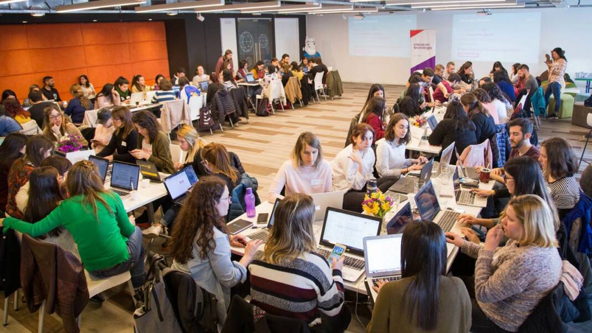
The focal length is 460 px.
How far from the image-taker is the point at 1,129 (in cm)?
628

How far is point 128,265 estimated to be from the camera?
3438 mm

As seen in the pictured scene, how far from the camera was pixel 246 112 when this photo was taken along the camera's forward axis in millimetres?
10500

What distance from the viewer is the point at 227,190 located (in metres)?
2.92

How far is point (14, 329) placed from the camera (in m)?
3.54

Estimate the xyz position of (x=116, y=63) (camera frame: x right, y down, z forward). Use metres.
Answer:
(-4.75, -2.72, 12.20)

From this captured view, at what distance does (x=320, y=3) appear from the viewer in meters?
10.9

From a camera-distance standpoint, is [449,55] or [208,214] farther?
[449,55]

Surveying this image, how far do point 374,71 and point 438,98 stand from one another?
8.03 meters

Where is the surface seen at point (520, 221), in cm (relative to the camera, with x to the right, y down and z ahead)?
(120, 29, 248)

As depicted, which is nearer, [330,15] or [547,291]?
[547,291]

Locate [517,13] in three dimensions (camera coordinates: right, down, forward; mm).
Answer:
(6446, -4469, 13438)

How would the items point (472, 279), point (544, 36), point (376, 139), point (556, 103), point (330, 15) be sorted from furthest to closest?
1. point (330, 15)
2. point (544, 36)
3. point (556, 103)
4. point (376, 139)
5. point (472, 279)

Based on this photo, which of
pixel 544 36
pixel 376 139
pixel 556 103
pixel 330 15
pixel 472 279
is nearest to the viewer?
pixel 472 279

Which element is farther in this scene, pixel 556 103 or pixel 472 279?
pixel 556 103

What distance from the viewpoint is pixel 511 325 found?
2.54 m

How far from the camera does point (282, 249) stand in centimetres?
243

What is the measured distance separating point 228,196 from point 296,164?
45.4 inches

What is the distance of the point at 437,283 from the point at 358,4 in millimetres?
10934

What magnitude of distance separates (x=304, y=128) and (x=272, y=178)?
3.35 m

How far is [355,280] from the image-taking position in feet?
9.25

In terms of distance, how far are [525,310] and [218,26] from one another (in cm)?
1309

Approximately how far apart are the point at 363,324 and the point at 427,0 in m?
6.56
